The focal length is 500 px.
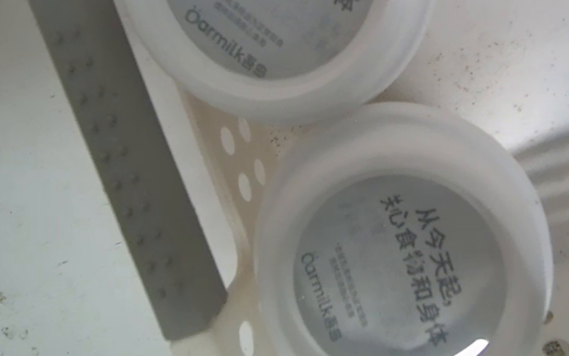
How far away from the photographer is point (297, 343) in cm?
12.2

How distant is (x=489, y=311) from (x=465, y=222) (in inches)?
0.79

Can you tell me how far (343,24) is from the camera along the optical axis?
0.102 metres

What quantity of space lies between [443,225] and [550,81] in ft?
0.289

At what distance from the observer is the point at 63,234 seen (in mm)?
220

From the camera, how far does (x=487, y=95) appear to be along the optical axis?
0.554 feet

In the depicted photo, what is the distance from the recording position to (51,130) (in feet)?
0.685

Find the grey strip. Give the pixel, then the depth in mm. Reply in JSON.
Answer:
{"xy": [124, 165], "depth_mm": 115}

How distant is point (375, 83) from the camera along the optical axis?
0.347 feet

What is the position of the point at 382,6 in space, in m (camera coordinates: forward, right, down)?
(0.098, 0.020, -0.033)

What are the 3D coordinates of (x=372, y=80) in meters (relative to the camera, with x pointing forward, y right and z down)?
(0.105, 0.019, -0.020)

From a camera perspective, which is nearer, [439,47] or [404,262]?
[404,262]

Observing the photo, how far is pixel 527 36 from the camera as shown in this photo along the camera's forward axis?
16.1 centimetres

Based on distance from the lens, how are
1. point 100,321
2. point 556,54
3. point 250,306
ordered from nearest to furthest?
point 250,306, point 556,54, point 100,321

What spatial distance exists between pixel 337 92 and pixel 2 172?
16.7 cm

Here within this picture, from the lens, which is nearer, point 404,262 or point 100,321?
point 404,262

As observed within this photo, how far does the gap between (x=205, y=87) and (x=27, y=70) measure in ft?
0.411

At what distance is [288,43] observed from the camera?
10.8 cm
